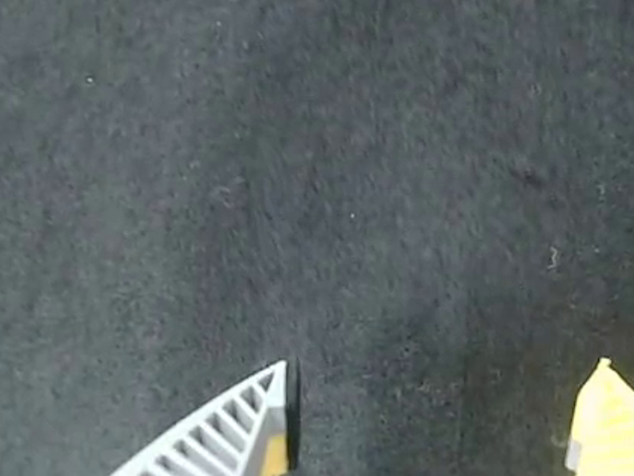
### Check whether the spot at (619, 452) lies at a greater depth than the spot at (550, 452). Format: JSON
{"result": false}

### i need the depth for the spot at (533, 27)
I need it in inches. Format: JSON
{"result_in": 6.5}

### the depth at the spot at (167, 229) in inches? Format: JSON
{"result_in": 6.6}

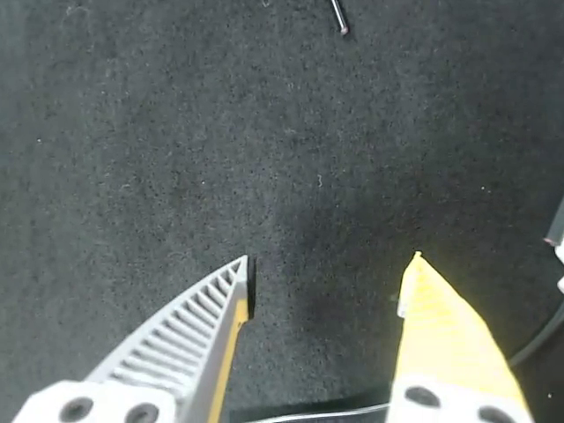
### i need the depth for the spot at (54, 228)
I need it in inches. Format: JSON
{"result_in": 6.7}

### the depth at the spot at (442, 100) in inches? Format: JSON
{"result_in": 5.9}

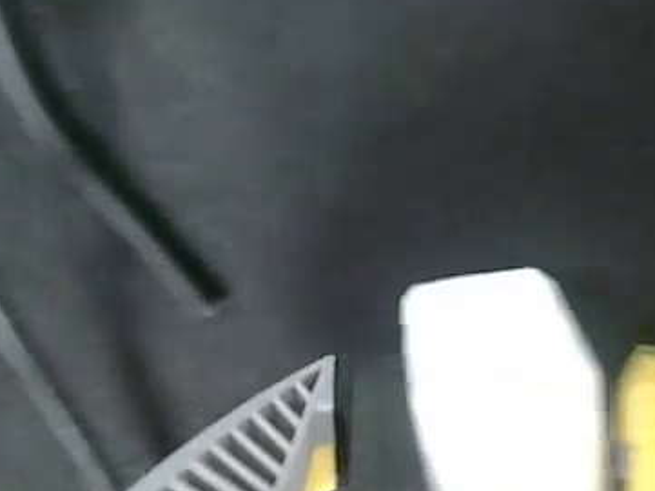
### i need the depth for the spot at (182, 278)
I need it in inches. Format: JSON
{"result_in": 5.2}

### the depth at the spot at (392, 220) in inches? Format: JSON
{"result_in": 4.9}

